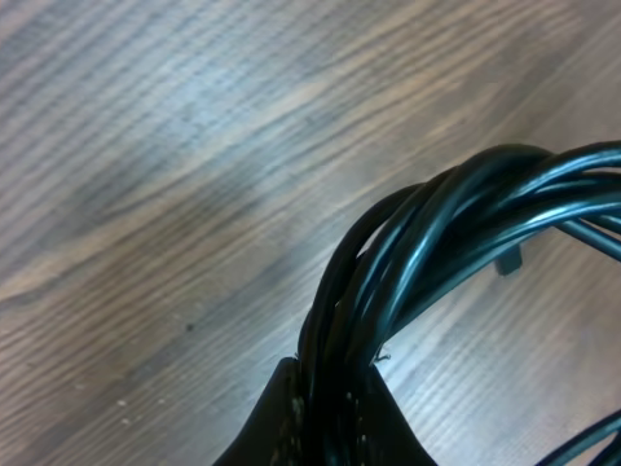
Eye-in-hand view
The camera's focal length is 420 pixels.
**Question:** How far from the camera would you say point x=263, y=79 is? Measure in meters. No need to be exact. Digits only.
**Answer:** 0.22

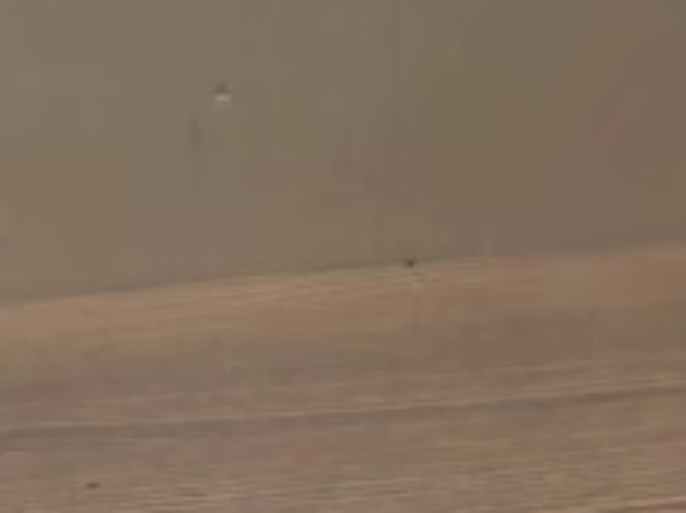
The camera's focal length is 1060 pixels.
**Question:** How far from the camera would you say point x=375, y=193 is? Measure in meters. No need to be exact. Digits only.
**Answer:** 0.63

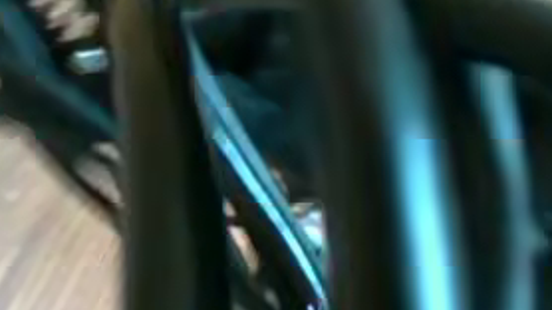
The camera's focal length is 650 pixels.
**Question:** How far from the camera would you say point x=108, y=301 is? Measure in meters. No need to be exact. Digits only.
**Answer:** 0.43

